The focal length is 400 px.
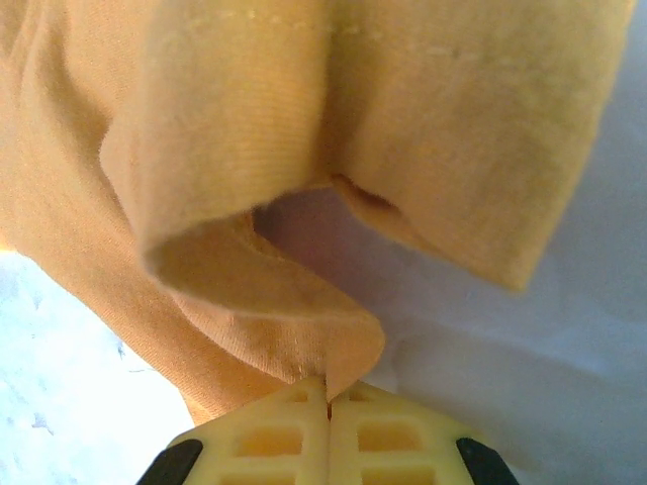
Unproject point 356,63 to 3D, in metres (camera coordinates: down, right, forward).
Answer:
(-0.031, 0.005, 0.066)

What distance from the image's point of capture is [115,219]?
0.11 metres

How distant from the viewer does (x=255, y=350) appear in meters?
0.10

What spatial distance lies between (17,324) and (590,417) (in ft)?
0.73

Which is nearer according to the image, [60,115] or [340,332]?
[340,332]

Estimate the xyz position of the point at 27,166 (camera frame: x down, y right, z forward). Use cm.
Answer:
(-2.6, -9.7, 12.8)

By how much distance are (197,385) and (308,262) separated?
2.00 inches

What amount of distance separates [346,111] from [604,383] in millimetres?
62

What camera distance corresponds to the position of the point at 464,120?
6.0 centimetres

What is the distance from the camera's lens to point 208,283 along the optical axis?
0.09 meters

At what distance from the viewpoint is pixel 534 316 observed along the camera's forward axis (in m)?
0.07

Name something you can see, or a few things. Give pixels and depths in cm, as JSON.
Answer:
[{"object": "table", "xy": [51, 354], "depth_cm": 17.3}]

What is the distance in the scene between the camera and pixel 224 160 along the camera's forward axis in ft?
0.21

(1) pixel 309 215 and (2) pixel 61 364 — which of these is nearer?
(1) pixel 309 215

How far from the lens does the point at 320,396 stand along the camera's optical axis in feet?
0.26

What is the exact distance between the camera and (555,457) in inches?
2.74

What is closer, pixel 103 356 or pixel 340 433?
pixel 340 433

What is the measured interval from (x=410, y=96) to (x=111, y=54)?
0.08 m
